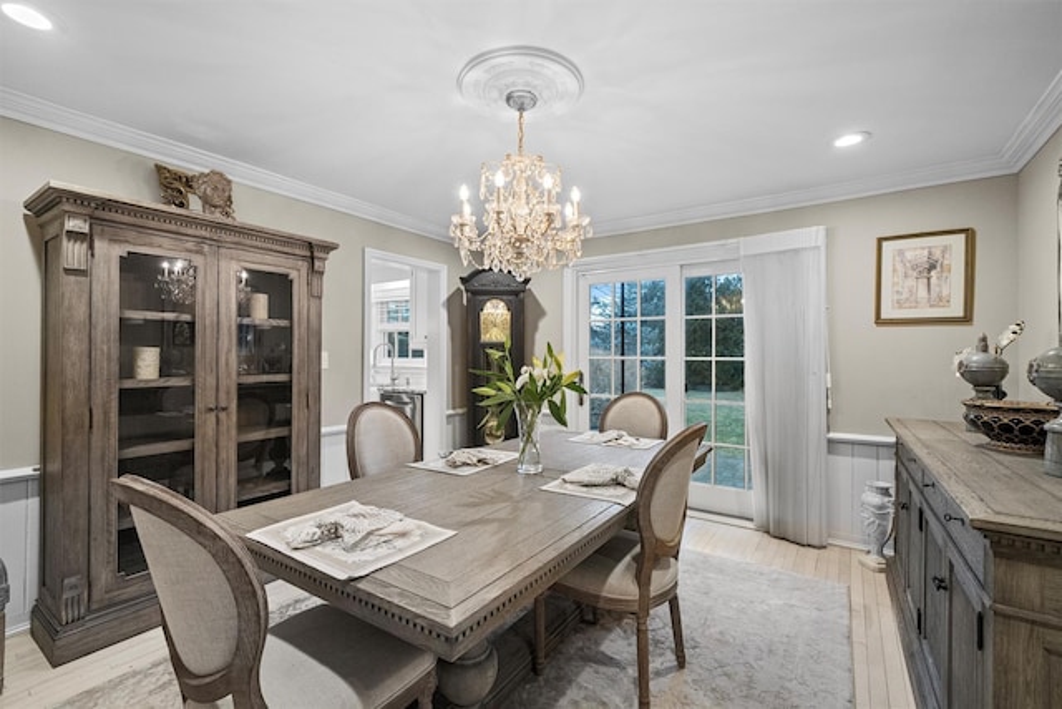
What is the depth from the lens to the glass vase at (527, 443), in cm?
212.9
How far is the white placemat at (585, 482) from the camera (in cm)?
184.2
